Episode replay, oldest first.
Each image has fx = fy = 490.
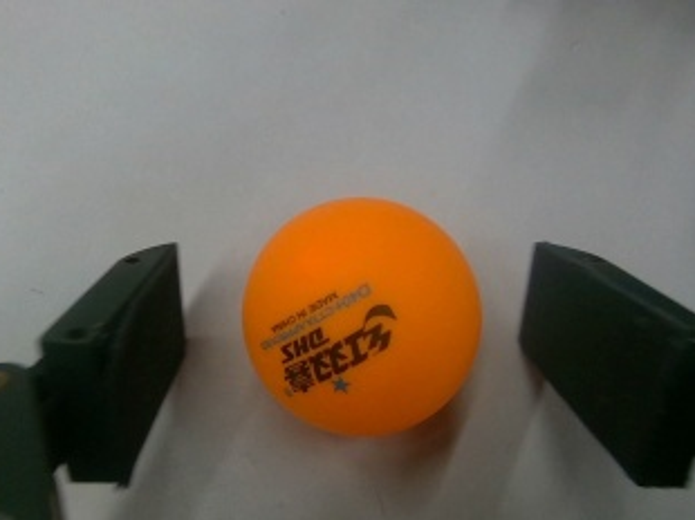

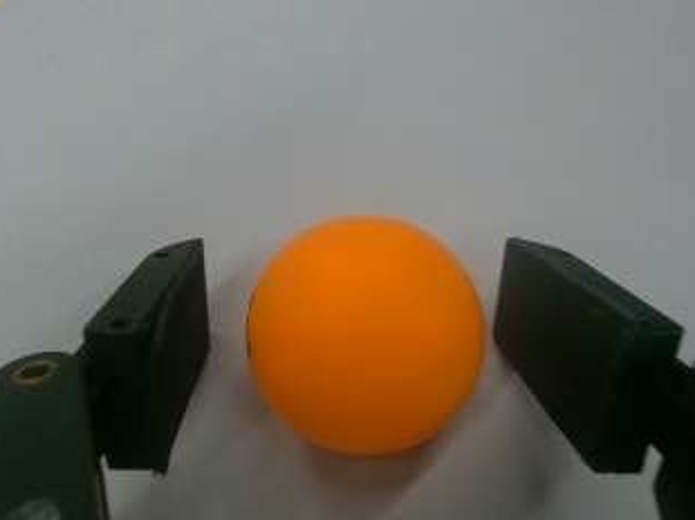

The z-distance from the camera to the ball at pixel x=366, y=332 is 7.0 cm.
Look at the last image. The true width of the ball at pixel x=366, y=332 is 3.8 cm.
